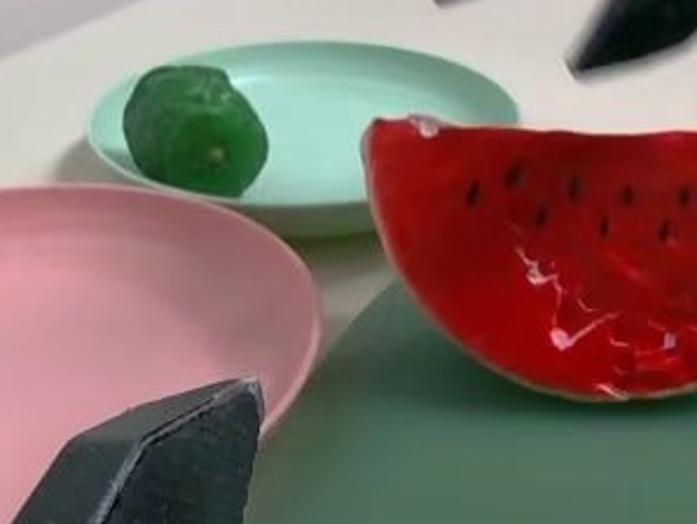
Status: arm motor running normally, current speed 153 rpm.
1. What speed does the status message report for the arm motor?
The arm motor's reported speed is 153 rpm.
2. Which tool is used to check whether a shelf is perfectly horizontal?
A spirit level
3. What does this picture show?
A robot gripper's dark fingertips are near several plates and dishes on a pale table, with a fake-looking fruit slice and a small green vegetable-like object.
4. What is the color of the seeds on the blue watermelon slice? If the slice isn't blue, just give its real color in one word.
Red
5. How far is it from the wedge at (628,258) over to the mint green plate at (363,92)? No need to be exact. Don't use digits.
Twenty-seven centimetres
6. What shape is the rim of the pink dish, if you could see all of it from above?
Round
